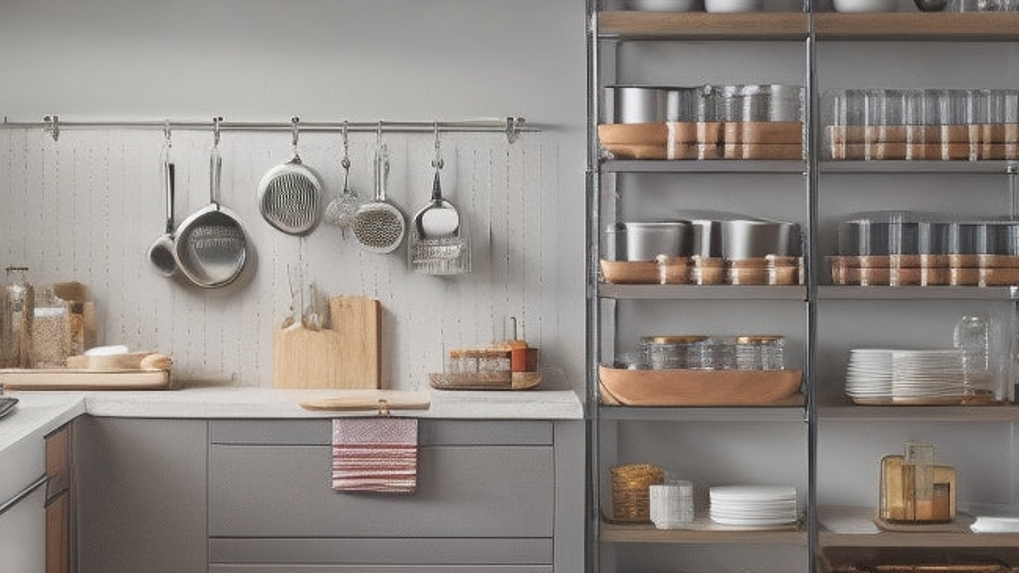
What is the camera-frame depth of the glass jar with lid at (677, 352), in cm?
392.0
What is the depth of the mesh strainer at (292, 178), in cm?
429.7
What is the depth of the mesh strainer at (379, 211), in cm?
427.3
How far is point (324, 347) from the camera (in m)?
4.266
